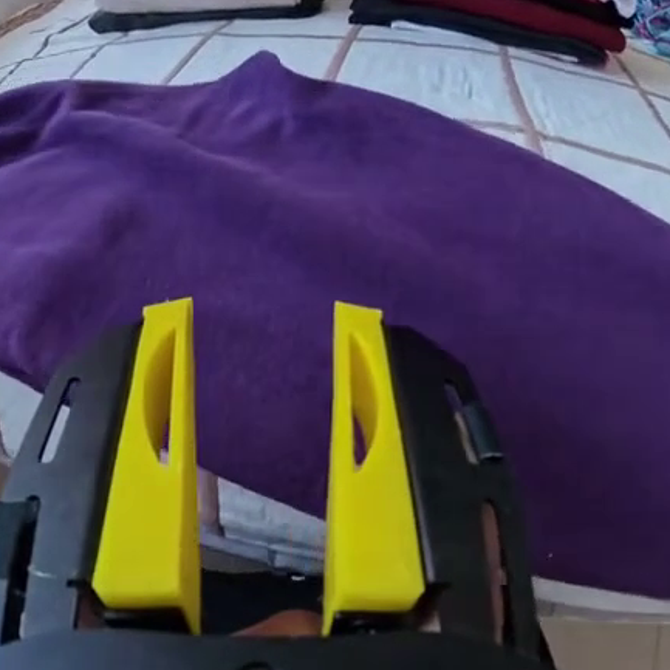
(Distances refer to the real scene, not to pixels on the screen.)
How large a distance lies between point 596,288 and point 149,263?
247 mm

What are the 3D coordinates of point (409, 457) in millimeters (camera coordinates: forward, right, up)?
(80, 14, -23)

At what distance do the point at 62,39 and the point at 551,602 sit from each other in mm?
965

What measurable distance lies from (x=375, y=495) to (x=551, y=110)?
43.4 centimetres

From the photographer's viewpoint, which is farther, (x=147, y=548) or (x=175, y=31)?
(x=175, y=31)

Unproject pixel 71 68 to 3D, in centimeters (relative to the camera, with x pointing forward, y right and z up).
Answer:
(47.6, -35.1, 38.3)

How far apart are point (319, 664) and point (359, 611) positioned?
1.6 cm

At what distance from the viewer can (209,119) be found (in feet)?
0.95

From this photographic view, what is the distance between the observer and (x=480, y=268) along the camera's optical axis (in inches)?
8.93

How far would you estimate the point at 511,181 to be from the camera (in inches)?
10.07

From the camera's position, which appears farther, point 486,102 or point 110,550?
point 486,102

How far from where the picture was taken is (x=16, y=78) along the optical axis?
49.5 cm

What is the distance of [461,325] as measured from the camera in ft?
0.69

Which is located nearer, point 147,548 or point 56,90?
point 147,548

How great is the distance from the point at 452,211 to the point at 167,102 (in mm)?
239

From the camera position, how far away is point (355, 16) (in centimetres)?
48.2

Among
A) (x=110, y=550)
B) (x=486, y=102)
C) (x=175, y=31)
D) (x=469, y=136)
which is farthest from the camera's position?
(x=175, y=31)

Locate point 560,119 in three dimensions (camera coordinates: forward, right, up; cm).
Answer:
(36.0, 21.6, 20.1)

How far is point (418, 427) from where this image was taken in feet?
0.28

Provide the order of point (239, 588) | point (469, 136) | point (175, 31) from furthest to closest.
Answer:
point (175, 31), point (469, 136), point (239, 588)

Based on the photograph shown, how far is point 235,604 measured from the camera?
0.652ft

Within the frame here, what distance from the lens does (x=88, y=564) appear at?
2.18 inches

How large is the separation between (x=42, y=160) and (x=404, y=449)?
0.34 m
